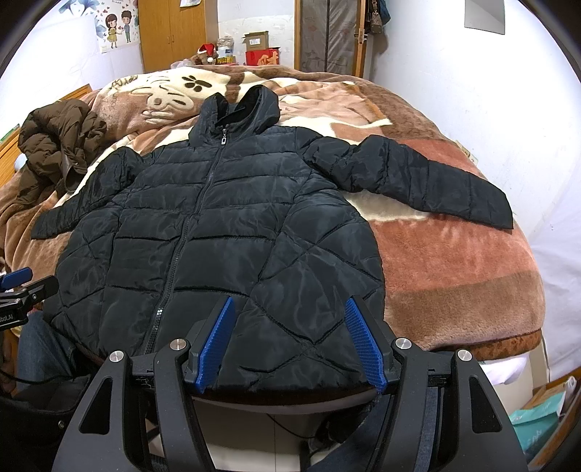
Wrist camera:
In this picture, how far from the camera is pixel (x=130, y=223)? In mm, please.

311

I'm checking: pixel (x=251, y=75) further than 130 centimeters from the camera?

No.

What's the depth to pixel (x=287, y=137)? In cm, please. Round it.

46

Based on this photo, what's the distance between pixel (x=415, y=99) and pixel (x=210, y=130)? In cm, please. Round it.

185

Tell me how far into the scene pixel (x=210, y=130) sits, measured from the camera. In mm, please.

505

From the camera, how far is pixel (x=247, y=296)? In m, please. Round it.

0.23

